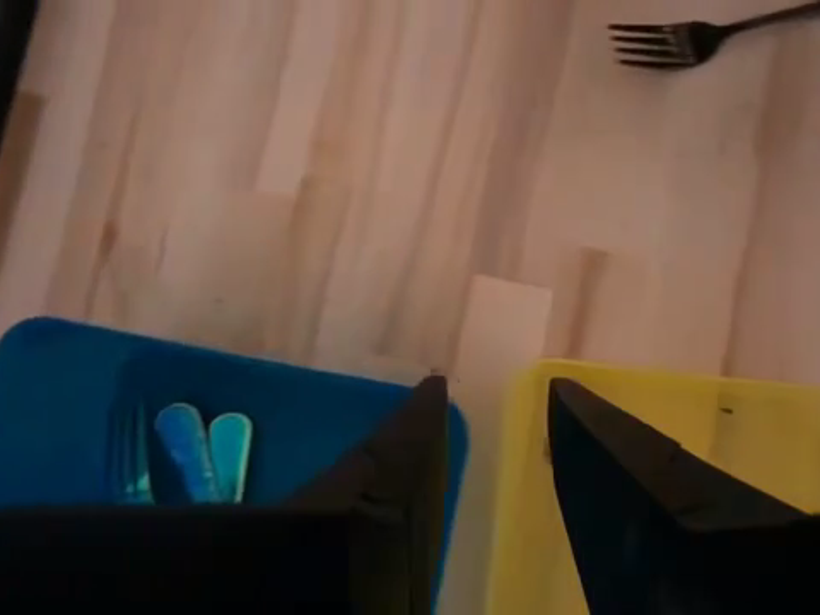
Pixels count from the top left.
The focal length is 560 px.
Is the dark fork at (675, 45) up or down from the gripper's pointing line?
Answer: up
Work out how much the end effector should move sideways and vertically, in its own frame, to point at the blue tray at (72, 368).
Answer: left: 18.6 centimeters / down: 5.2 centimeters
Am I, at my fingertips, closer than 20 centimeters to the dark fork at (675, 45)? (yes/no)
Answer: no
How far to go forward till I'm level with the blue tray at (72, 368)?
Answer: 12.6 centimeters
